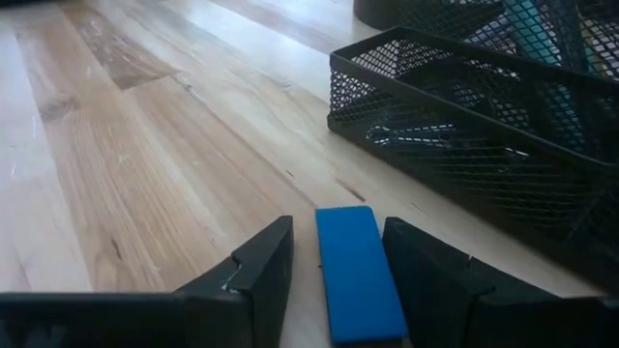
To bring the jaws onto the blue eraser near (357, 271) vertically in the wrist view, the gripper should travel 0.003 m down.
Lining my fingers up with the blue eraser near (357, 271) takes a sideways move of 0.004 m to the right.
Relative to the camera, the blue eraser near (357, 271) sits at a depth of 0.093 m.
